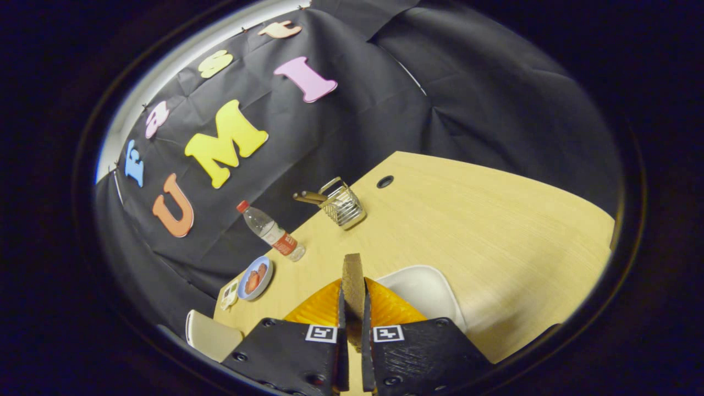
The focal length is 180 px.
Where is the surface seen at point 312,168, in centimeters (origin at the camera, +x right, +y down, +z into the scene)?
(-18.5, -15.8, 70.9)

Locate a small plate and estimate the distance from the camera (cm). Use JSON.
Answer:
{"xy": [256, 278], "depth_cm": 44.3}

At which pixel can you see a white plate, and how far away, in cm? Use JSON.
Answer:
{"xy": [427, 289], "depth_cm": 19.1}

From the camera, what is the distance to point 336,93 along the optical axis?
61.2cm

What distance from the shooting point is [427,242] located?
0.275m

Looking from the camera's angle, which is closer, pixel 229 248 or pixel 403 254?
pixel 403 254

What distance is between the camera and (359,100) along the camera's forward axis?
0.647 metres

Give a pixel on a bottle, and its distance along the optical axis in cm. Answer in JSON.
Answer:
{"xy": [270, 230], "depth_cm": 40.0}

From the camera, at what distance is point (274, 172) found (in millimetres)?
671

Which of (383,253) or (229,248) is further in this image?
(229,248)

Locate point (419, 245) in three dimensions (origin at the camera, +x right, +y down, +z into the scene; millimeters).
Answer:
(106, 85, 279)

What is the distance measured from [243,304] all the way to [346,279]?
56.5 centimetres

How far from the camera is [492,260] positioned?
0.564 feet

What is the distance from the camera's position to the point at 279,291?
37.4cm

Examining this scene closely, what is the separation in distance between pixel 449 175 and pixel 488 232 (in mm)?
211

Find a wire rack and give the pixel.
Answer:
(342, 204)

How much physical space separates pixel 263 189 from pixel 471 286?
2.532ft

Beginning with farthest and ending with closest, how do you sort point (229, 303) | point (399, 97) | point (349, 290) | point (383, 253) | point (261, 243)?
point (261, 243), point (399, 97), point (229, 303), point (383, 253), point (349, 290)

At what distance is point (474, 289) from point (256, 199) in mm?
793

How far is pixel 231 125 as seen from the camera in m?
0.544

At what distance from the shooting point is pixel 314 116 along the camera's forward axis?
2.079ft
